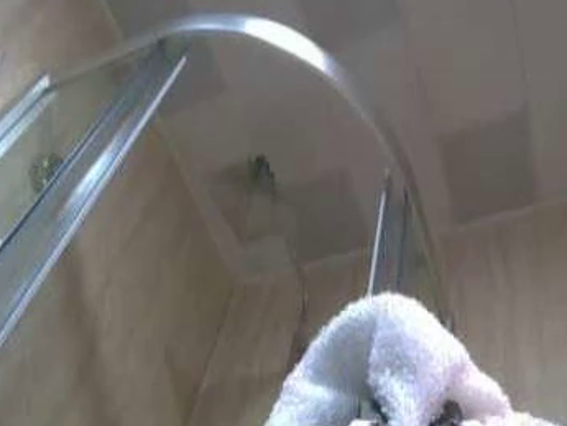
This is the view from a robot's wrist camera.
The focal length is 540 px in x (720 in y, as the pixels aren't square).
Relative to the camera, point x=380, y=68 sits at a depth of 1.691 metres.
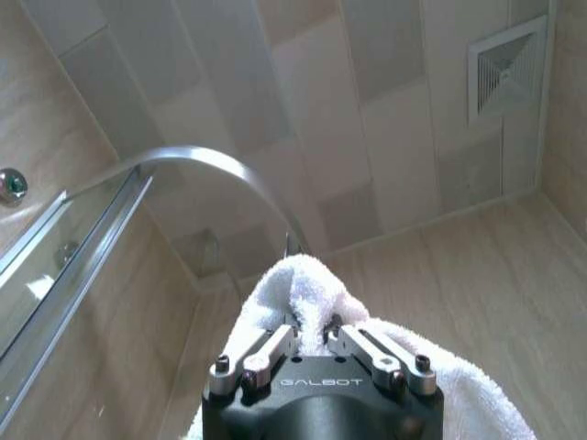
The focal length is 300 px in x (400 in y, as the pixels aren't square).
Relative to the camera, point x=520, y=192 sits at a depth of 1.582 metres.
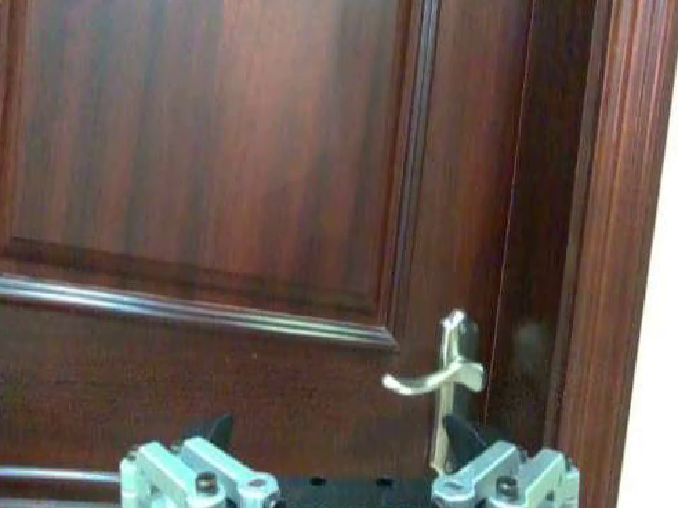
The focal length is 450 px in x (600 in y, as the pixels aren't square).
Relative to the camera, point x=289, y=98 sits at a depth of 0.468 metres.
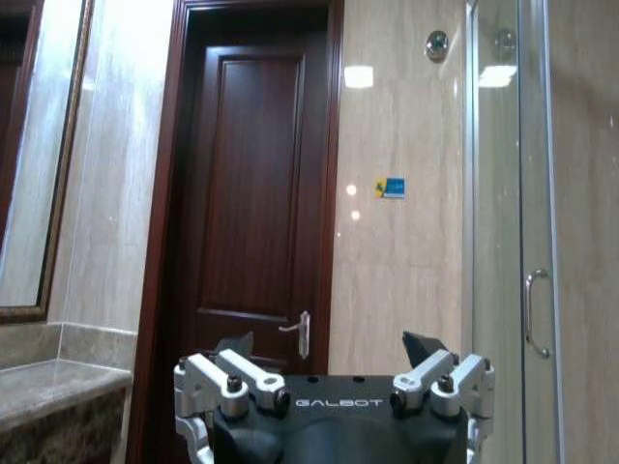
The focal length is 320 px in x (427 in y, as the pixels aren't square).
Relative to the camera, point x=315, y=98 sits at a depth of 1.501 metres.
